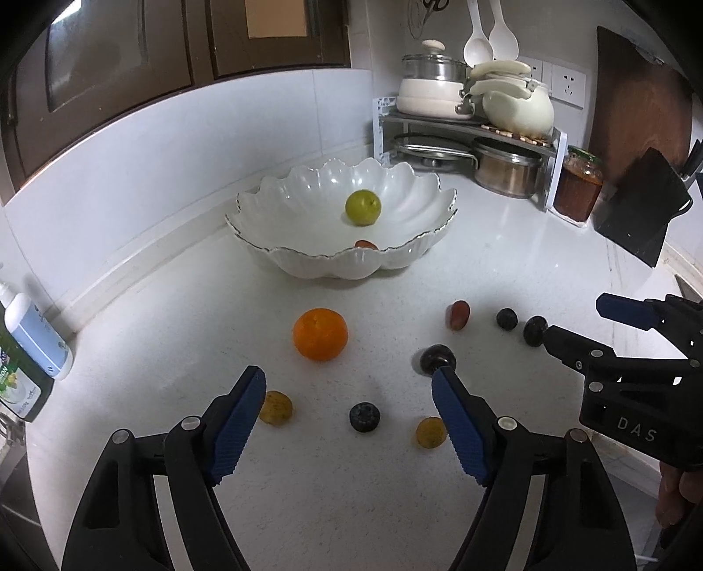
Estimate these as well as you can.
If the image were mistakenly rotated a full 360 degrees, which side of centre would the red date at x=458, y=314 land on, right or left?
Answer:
right
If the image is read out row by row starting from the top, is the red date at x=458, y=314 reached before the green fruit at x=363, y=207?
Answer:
no
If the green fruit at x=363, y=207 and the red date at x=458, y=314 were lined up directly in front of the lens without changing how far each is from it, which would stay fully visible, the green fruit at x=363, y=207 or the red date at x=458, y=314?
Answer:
the red date
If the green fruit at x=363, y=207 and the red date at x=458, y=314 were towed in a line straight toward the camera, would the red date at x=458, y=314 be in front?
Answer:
yes
